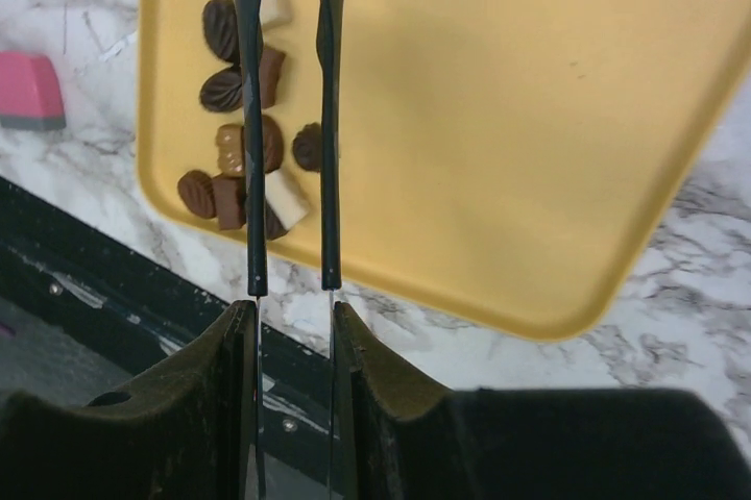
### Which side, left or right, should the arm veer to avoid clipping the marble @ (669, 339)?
Left.

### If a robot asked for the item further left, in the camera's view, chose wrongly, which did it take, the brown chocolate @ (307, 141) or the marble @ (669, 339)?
The marble.

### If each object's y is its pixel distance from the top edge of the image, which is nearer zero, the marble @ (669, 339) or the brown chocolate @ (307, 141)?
The brown chocolate.

